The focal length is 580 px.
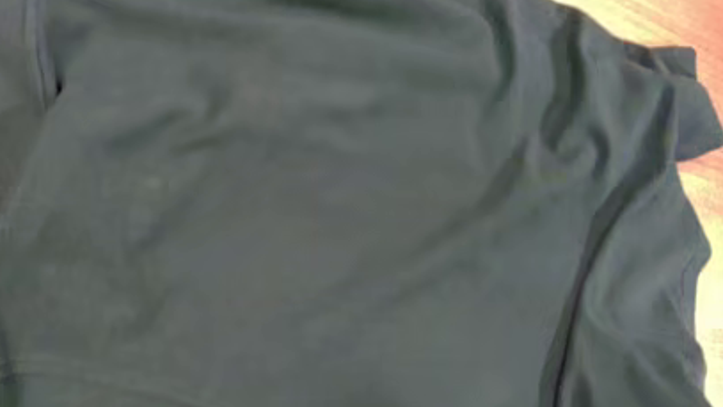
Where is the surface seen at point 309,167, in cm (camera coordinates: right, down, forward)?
(-3.3, -2.2, 36.7)

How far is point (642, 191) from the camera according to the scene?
1.653 feet

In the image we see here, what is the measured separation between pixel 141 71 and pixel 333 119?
124 mm

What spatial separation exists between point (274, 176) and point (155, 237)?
8.3 cm

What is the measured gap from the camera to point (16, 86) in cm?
29.2

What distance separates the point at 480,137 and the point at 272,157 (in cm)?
16.7

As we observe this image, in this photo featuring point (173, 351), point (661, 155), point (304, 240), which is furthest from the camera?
point (661, 155)

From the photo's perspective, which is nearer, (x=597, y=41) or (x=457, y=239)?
(x=457, y=239)

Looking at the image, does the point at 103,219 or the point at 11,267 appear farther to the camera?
the point at 103,219

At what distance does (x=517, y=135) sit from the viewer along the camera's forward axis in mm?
462

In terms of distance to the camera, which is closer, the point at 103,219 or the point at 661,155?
the point at 103,219

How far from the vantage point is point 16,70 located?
0.29 m

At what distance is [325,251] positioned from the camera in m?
0.36

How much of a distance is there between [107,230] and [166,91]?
9.1 cm

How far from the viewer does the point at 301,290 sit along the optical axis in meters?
0.34

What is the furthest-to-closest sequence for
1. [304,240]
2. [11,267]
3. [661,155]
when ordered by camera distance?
[661,155] > [304,240] > [11,267]

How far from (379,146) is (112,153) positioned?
17.3cm

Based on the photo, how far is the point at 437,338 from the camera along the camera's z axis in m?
0.38

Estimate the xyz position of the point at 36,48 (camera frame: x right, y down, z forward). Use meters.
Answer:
(-0.178, -0.086, 0.302)

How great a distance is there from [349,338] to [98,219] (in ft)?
0.53

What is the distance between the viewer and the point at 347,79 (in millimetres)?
398

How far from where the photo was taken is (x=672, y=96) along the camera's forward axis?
525 mm

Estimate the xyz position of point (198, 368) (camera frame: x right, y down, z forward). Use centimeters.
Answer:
(-8.9, 9.0, 30.0)
